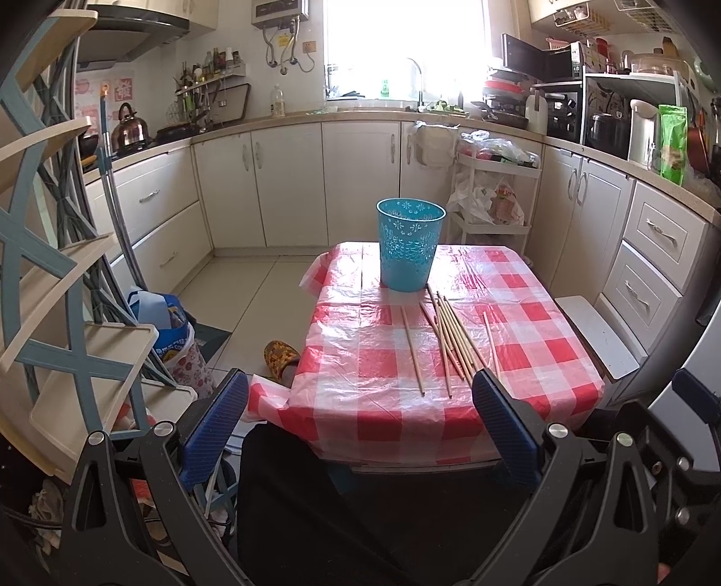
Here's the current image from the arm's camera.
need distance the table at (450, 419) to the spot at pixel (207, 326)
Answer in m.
I get 1.083 m.
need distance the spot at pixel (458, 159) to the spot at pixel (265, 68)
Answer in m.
I get 1.405 m.
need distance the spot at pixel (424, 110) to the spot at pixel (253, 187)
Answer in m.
I get 1.012 m.
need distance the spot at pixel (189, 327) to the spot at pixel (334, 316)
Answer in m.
I get 0.511 m.
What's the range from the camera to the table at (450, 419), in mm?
312 mm or so.
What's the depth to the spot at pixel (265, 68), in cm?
Around 130.2 cm.
